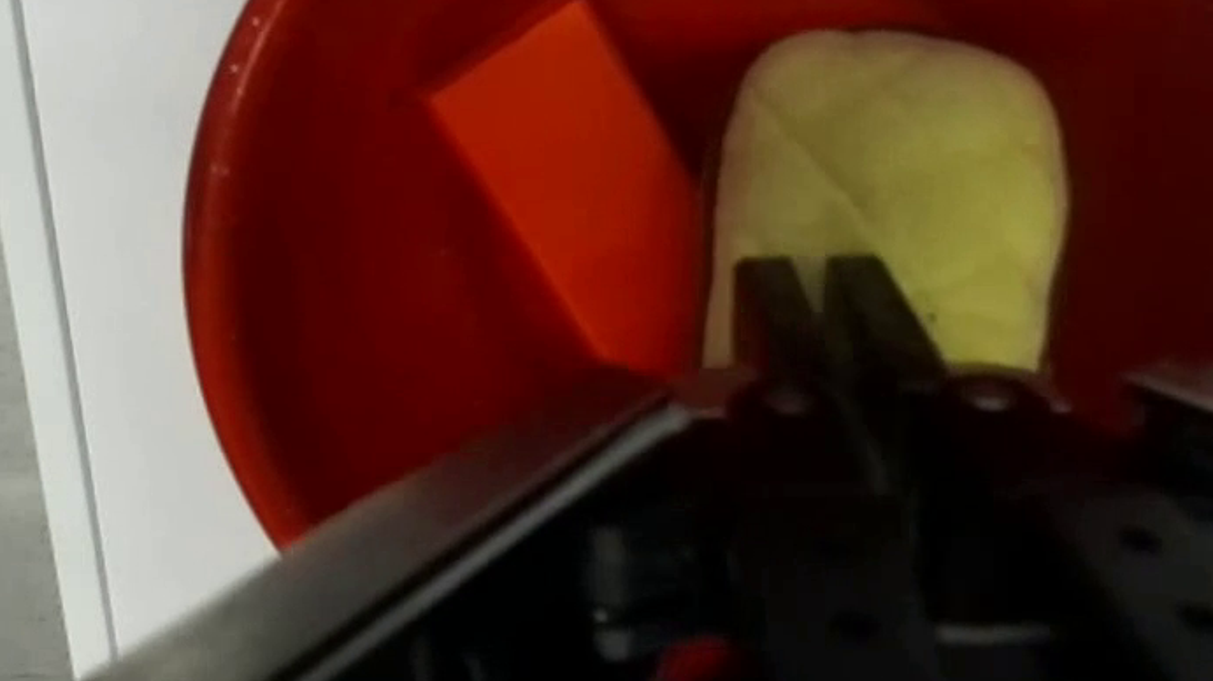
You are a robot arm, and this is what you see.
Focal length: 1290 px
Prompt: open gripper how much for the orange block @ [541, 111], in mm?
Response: I'd estimate 29 mm.

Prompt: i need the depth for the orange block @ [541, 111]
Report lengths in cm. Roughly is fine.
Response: Estimated at 21 cm.

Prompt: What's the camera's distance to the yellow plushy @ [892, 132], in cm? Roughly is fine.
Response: Estimated at 18 cm.

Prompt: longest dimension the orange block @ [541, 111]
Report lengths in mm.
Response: Roughly 59 mm at its longest.

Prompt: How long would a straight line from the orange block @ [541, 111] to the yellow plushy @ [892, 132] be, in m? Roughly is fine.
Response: Just about 0.06 m.

